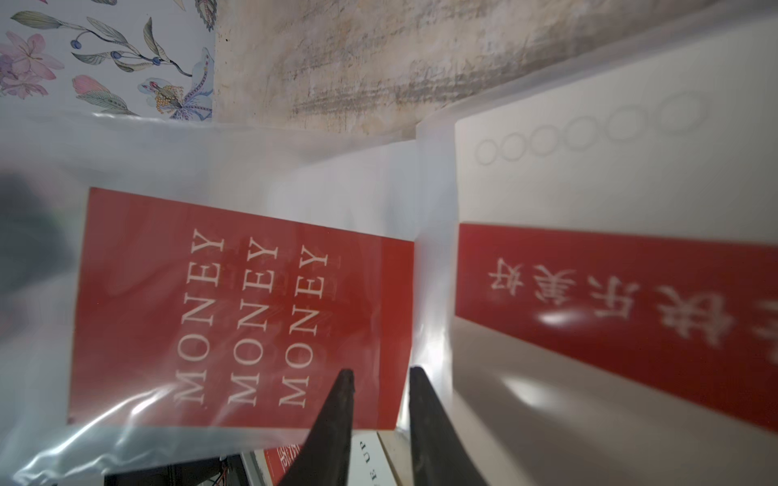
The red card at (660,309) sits 7.8 cm from the gripper's fingertips.
